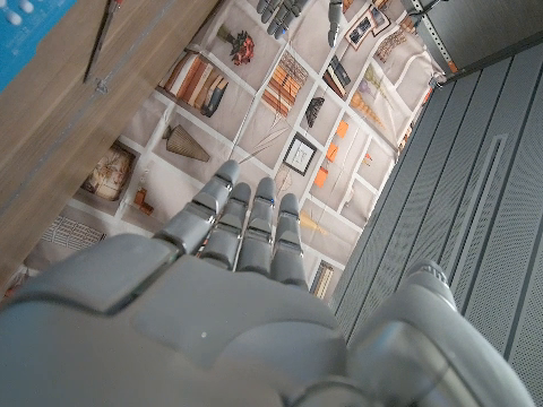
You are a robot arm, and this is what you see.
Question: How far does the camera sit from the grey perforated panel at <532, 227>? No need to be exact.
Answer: It's 44in away.

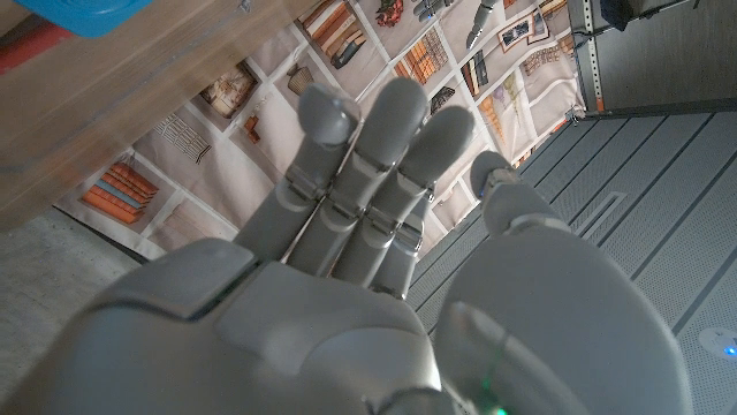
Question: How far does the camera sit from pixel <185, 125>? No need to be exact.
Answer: It's 27in away.

